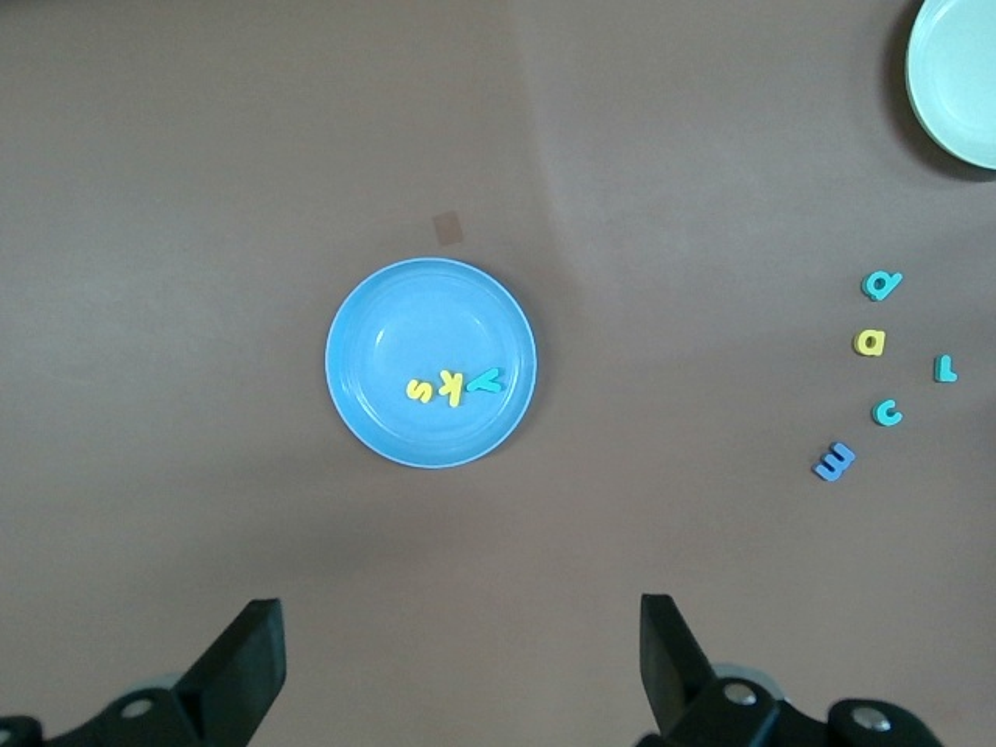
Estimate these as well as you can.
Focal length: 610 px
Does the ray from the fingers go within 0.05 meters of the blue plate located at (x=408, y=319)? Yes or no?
no
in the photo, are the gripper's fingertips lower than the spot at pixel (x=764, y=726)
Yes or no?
no
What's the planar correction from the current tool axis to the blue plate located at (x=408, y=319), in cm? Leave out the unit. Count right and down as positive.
[-8.1, -8.3]
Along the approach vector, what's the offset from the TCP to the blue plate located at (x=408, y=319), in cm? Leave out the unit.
42.6
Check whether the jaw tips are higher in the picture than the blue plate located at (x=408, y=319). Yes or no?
no
